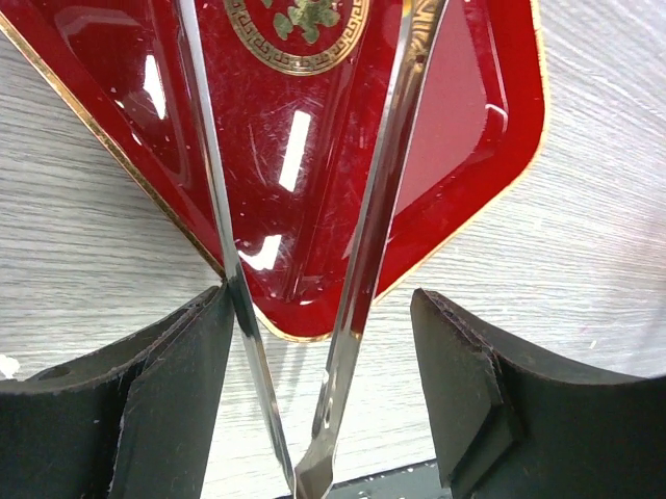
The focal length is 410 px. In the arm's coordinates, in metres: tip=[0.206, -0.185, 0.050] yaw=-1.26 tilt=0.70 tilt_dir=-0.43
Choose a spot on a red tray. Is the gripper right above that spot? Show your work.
Red tray: pixel (299, 88)
Where the gripper would land: (324, 301)
Gap right in the picture ≈ 0.007 m (measured in the arm's xy plane; from this camera angle, the point appears left of the landing spot)
Gap up in the picture ≈ 0.072 m
Picture right, in the arm's axes = (cos(yaw), sin(yaw)) = (cos(-1.26), sin(-1.26)) = (0.306, -0.952)
Picture up, in the arm's axes = (-sin(yaw), cos(yaw)) = (0.952, 0.306)
Move = gap right × picture right + gap up × picture up = 0.007 × (0.306, -0.952) + 0.072 × (0.952, 0.306) = (0.071, 0.015) m
Target = tip + move = (0.206, -0.185) + (0.071, 0.015) = (0.277, -0.170) m
Distance to move = √(0.071² + 0.015²) = 0.073 m
Lined up (within 0.02 m)? 0.073 ≥ 0.02, so no
